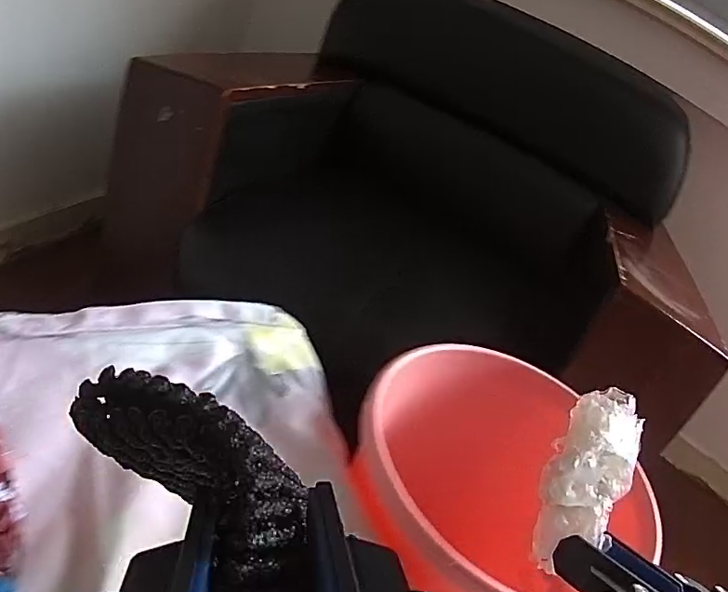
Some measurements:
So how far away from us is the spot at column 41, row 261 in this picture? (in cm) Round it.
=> 113 cm
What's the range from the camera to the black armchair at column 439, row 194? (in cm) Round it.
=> 110 cm
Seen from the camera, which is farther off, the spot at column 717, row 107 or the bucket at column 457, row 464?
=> the spot at column 717, row 107
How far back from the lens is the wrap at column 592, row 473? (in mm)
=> 225 mm
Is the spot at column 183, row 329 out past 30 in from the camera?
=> no
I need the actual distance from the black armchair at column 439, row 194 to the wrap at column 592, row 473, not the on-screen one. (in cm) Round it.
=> 92 cm
